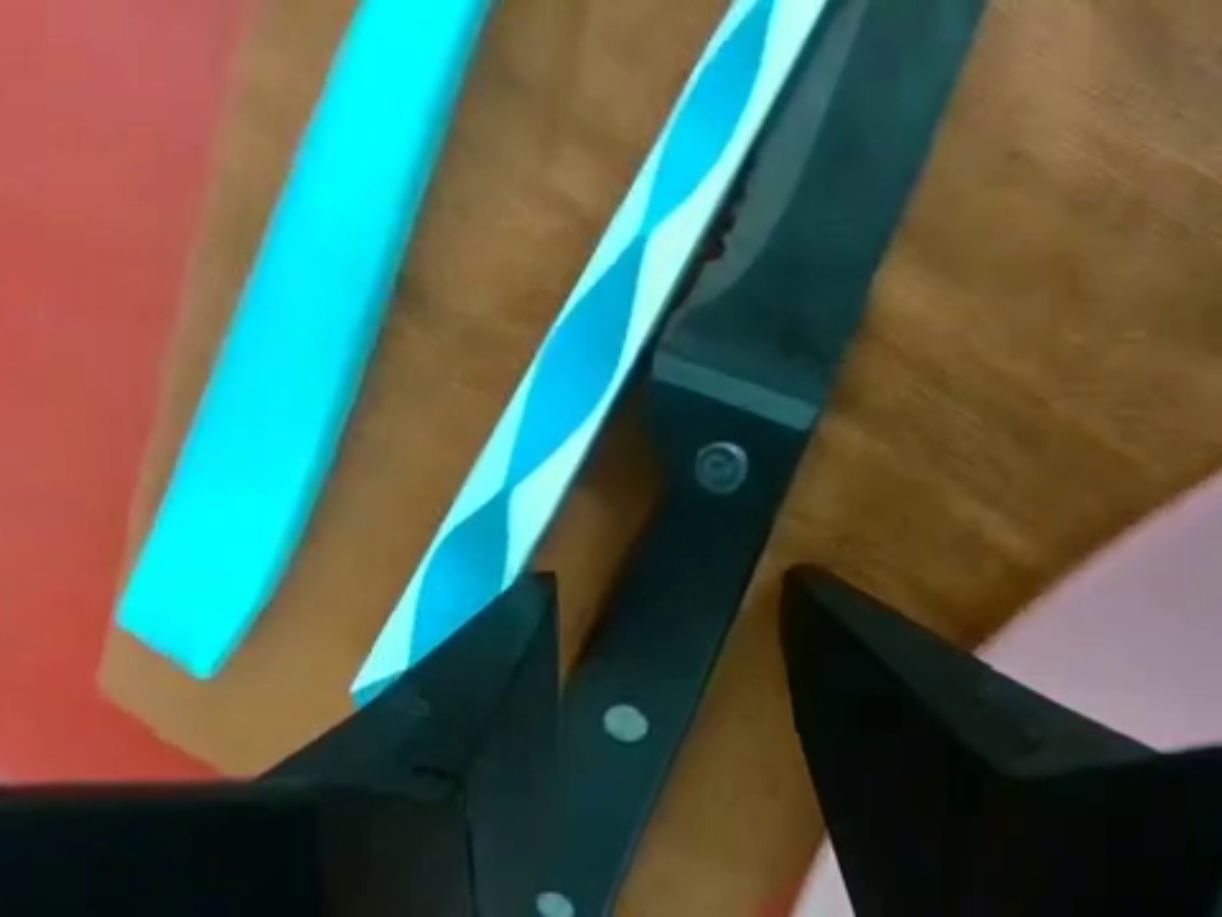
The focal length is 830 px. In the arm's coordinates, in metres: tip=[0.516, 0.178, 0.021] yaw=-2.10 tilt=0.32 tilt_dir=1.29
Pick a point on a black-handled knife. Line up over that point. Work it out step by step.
Black-handled knife: pixel (742, 434)
Spot straight below the gripper: (672, 599)
Gap right in the picture ≈ 0.008 m
Gap up in the picture ≈ 0.026 m
Picture right, in the arm's axes = (cos(yaw), sin(yaw)) = (cos(-2.10), sin(-2.10)) = (-0.505, -0.863)
Picture up, in the arm's axes = (-sin(yaw), cos(yaw)) = (0.863, -0.505)
Move = gap right × picture right + gap up × picture up = 0.008 × (-0.505, -0.863) + 0.026 × (0.863, -0.505) = (0.018, -0.020) m
New position = tip + move = (0.516, 0.178) + (0.018, -0.020) = (0.534, 0.158) m
Length of the move = √(0.018² + (-0.020)²) = 0.027 m
Lined up before the move (within 0.02 m)? 0.027 ≥ 0.02, so no
